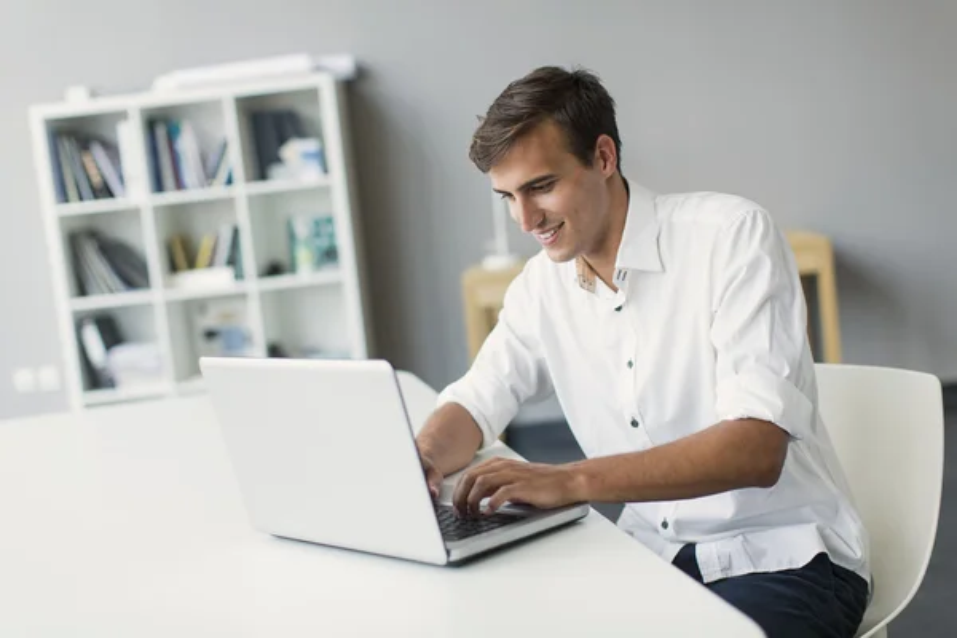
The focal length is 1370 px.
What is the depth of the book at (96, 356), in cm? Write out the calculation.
Edge pixels: (96, 316), (110, 388)
True size ≈ 27.3 cm
Size in pixels = √((110 − 96)² + (388 − 316)²) = 73 px
Depth = focal length × true size ÷ size in pixels = 1370 × 27.3 ÷ 73 = 512.3 cm
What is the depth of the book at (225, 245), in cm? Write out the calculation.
Edge pixels: (228, 224), (221, 266)
True size ≈ 16.0 cm
Size in pixels = √((228 − 221)² + (266 − 224)²) = 43 px
Depth = focal length × true size ÷ size in pixels = 1370 × 16.0 ÷ 43 = 509.8 cm
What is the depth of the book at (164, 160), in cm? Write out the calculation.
Edge pixels: (156, 120), (170, 191)
True size ≈ 26.1 cm
Size in pixels = √((170 − 156)² + (191 − 120)²) = 72 px
Depth = focal length × true size ÷ size in pixels = 1370 × 26.1 ÷ 72 = 496.6 cm
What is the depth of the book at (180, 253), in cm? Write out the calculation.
Edge pixels: (174, 234), (182, 271)
True size ≈ 13.9 cm
Size in pixels = √((182 − 174)² + (271 − 234)²) = 38 px
Depth = focal length × true size ÷ size in pixels = 1370 × 13.9 ÷ 38 = 501.1 cm
